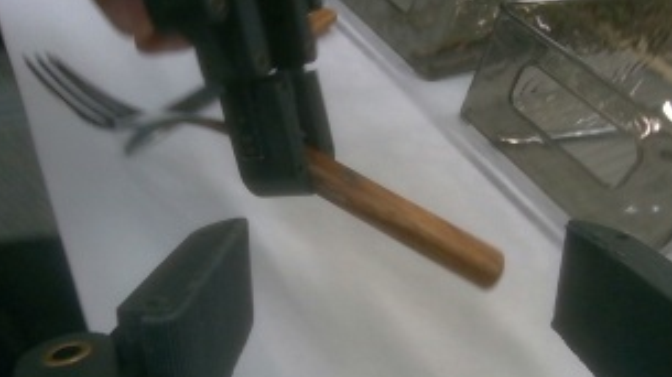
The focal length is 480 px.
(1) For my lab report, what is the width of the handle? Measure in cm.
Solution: roughly 1.3 centimeters
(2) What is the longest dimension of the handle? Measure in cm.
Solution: roughly 7.5 centimeters
